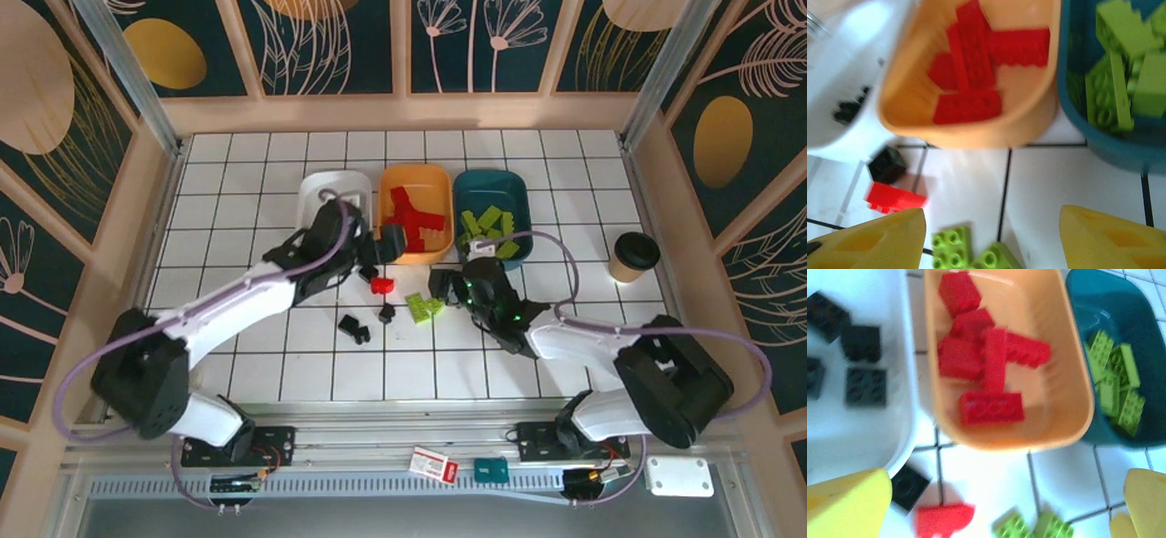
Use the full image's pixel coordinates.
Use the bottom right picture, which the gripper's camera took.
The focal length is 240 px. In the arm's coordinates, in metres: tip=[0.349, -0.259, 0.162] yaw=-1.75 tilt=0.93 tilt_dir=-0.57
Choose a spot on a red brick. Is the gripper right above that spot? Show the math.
Red brick: at (943, 518)
Going straight down, the gripper lands at: (930, 483)
Offset right in the image ≈ 0.008 m
Offset up in the image ≈ -0.026 m
Image right, in the arm's axes = (cos(yaw), sin(yaw)) = (cos(-1.75), sin(-1.75)) = (-0.178, -0.984)
Image up, in the arm's axes = (-sin(yaw), cos(yaw)) = (0.984, -0.178)
Move = offset right · image right + offset up · image up = 0.008 · (-0.178, -0.984) + (-0.026) · (0.984, -0.178) = (-0.027, -0.003) m
Target = tip + move = (0.349, -0.259) + (-0.027, -0.003) = (0.322, -0.262) m
Length of the move = √((-0.027)² + (-0.003)²) = 0.027 m
Lined up (within 0.02 m)? 0.027 ≥ 0.02, so no
